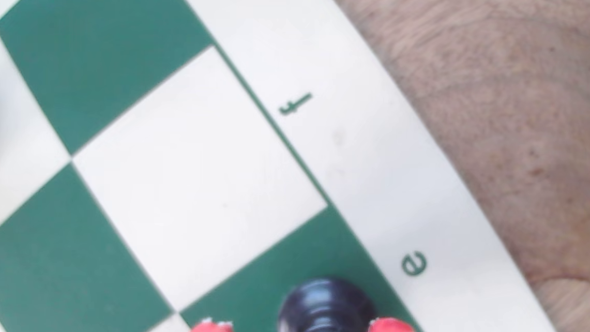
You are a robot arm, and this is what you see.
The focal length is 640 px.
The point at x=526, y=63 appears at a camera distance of 11.8 cm.
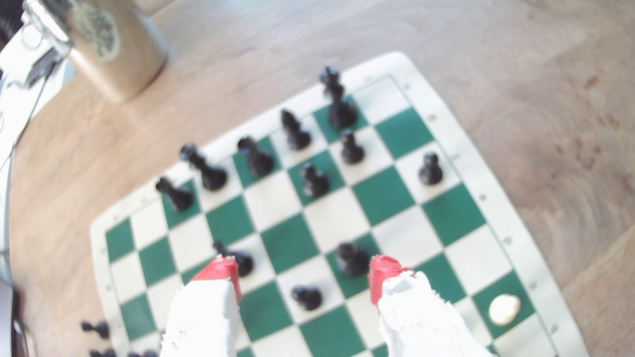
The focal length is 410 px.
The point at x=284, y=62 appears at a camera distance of 36.3 cm.
